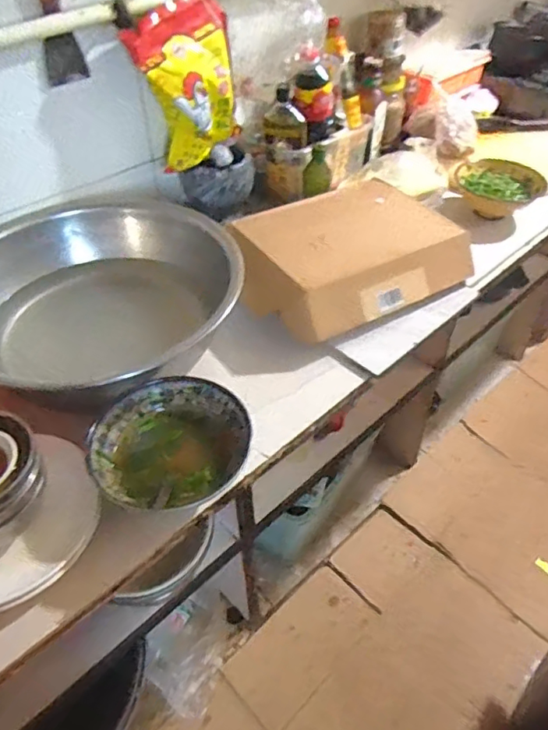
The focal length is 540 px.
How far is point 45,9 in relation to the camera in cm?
80.2

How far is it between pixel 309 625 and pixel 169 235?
3.225 ft

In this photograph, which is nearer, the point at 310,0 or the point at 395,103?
the point at 310,0

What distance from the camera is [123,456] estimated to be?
2.261 feet

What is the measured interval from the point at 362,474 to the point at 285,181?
847mm

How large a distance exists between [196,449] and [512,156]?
1188mm

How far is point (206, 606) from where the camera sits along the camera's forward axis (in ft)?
4.326

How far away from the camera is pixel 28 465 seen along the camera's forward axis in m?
0.580

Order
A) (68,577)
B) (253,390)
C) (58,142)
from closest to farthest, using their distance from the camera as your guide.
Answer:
(68,577)
(253,390)
(58,142)

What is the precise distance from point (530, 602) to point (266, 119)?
4.238ft

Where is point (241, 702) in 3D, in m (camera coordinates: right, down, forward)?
(-0.071, 0.736, 1.206)

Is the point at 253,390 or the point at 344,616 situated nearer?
the point at 253,390

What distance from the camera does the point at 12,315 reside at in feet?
2.987

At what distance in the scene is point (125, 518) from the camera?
644 mm

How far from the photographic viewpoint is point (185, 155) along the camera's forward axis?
3.233 feet

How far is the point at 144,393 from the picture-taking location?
2.387 feet

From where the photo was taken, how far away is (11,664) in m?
0.565

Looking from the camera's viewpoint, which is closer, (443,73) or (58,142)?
(58,142)

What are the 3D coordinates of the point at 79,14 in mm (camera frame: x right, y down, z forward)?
(-303, -548, 825)

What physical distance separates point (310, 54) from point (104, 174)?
1.484 feet

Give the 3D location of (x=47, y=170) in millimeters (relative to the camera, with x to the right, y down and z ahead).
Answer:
(-405, -349, 958)

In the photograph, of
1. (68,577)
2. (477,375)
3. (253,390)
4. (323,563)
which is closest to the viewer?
(68,577)

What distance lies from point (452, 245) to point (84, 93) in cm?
68.3
